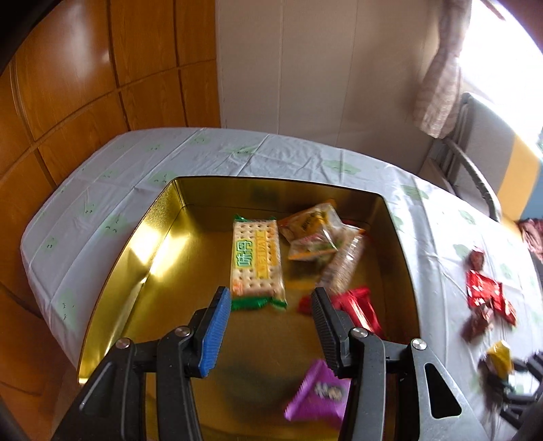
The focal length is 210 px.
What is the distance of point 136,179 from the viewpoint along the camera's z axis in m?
0.338

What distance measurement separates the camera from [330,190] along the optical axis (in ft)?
0.779

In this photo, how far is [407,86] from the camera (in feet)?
2.416

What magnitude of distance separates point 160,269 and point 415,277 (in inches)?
12.40

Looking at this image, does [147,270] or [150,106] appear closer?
[147,270]

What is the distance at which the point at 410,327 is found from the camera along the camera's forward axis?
0.135 m

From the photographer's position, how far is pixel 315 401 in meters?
0.115

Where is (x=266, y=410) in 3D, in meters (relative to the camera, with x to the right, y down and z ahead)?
(-0.002, 0.148, 0.132)

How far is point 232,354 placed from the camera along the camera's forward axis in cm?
16.6

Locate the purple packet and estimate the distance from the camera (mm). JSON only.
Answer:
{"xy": [319, 397], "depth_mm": 117}

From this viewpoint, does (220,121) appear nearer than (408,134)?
No

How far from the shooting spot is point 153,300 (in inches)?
7.67

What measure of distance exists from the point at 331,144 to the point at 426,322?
1276 mm

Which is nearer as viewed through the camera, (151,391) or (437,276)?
(151,391)

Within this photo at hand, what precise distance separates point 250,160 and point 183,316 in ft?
0.933

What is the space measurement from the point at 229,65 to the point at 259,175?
3.898 ft

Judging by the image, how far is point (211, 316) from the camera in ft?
0.285

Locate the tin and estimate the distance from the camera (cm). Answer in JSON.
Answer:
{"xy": [163, 217], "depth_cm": 24.1}

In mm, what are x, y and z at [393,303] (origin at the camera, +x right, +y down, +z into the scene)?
(124, 67, 175)

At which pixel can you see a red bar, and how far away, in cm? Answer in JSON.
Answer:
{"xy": [356, 305], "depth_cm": 17.1}
